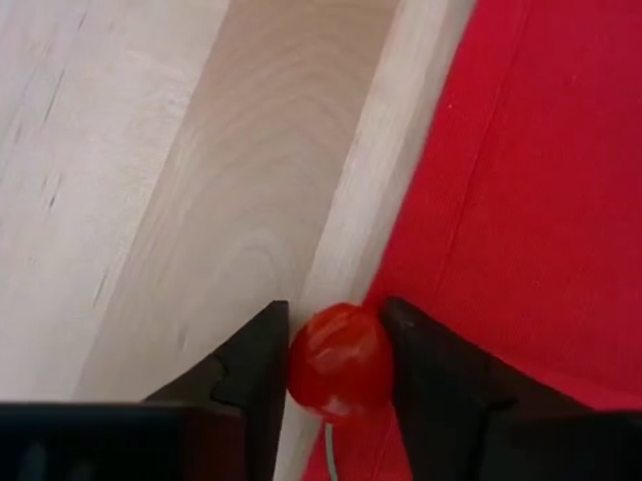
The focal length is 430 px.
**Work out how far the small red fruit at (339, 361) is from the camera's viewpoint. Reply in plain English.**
Its depth is about 3.5 inches.

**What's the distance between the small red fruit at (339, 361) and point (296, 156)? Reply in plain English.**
Roughly 2.1 inches.

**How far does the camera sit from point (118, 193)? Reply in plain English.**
4.3 inches, roughly.

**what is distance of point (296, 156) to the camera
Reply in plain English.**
I'd say 4.4 inches.

